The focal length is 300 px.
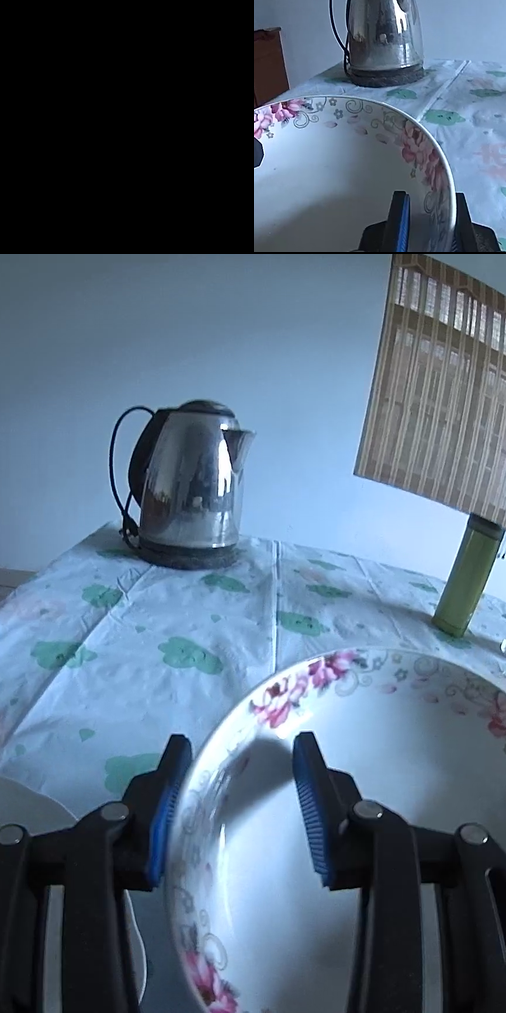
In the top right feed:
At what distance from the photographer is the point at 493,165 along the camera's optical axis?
0.31 m

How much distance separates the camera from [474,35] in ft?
5.55

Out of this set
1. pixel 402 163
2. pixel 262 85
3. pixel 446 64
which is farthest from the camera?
pixel 262 85

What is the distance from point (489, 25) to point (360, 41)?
130.7 centimetres

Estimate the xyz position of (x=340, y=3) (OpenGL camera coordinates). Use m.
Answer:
(-0.309, 0.881, -2.014)

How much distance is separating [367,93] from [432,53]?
141.7 cm

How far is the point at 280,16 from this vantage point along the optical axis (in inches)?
90.76

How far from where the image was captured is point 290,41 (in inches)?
93.49

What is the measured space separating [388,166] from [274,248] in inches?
3.17

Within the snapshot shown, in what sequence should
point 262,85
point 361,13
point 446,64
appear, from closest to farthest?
point 361,13 → point 446,64 → point 262,85

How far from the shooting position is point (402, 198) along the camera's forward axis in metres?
0.11

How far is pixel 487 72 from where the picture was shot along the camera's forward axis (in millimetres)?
606

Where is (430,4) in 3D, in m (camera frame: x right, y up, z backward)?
(0.297, 0.761, -1.726)

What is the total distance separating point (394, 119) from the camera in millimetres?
161

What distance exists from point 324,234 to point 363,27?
50.2 centimetres

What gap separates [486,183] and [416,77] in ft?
1.17

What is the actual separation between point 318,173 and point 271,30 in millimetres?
2429

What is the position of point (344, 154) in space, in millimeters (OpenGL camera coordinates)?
(-22, -17, -178)

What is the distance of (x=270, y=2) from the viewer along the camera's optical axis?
7.511 ft

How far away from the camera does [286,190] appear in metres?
0.18

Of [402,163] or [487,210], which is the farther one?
[487,210]

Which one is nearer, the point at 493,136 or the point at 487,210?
the point at 487,210
